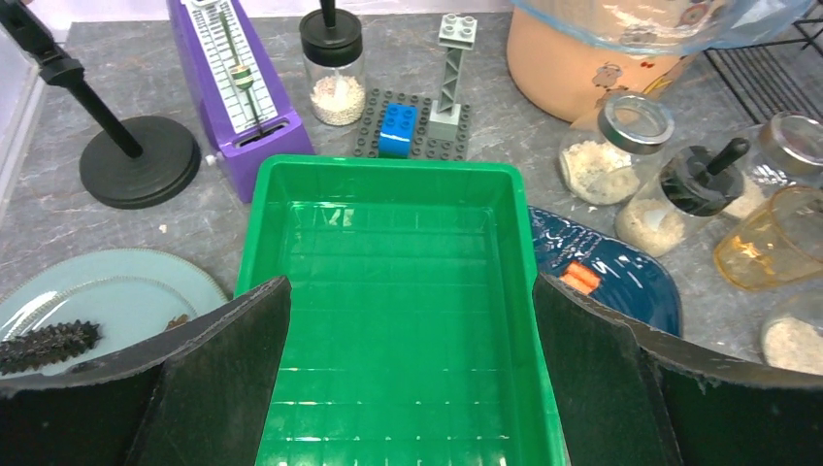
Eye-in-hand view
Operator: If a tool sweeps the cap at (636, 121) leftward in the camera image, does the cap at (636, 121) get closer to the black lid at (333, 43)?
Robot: Yes
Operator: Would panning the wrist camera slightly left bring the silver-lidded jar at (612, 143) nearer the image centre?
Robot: No
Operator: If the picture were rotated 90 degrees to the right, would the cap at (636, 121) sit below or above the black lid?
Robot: Below
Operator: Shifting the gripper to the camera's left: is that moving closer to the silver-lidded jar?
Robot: No
